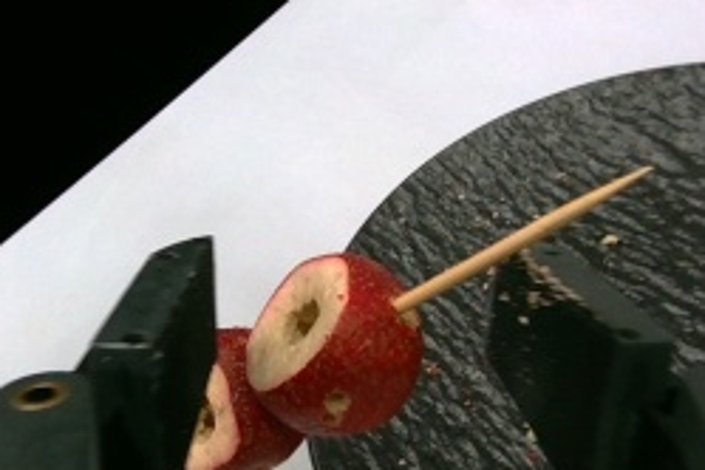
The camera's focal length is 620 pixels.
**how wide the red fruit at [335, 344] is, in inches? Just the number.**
1.0

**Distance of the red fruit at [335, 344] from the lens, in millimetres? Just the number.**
86

